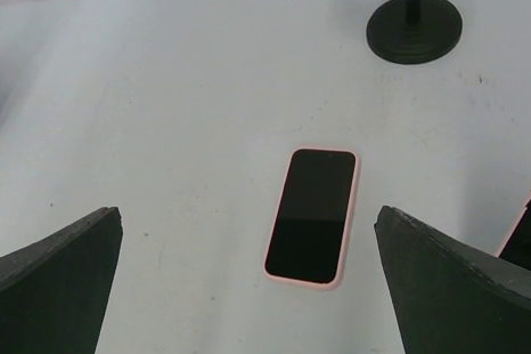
Prompt: Can you tell me if the phone located at (308,246) is narrow enough for a gripper that opens to 1 inch?
Response: no

Prompt: Taking the pink case located at (356,173) as the starting point, is the phone located at (308,246) up or down in the frame?
Response: down

